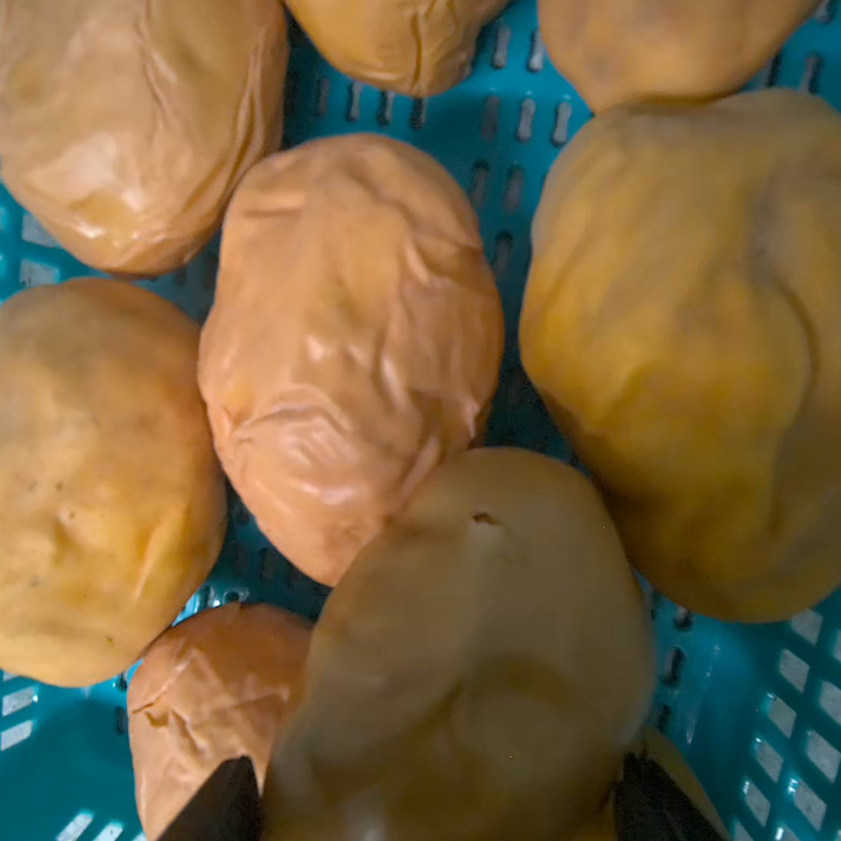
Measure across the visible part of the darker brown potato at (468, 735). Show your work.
True span ≈ 5.1 cm
Edges: (303, 678), (613, 785)
Apparent span = √((613 - 303)² + (785 - 678)²) = 328 px
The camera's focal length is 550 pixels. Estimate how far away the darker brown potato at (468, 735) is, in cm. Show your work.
Distance = focal length × true span / apparent span = 550 × 5.1 / 328 = 8.6 cm
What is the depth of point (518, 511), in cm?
9.2
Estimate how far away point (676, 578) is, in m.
0.111
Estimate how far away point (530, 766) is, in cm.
8.0
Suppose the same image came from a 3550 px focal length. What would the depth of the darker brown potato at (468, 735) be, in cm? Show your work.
Distance = focal length × true span / apparent span = 3550 × 5.1 / 328 = 55.2 cm
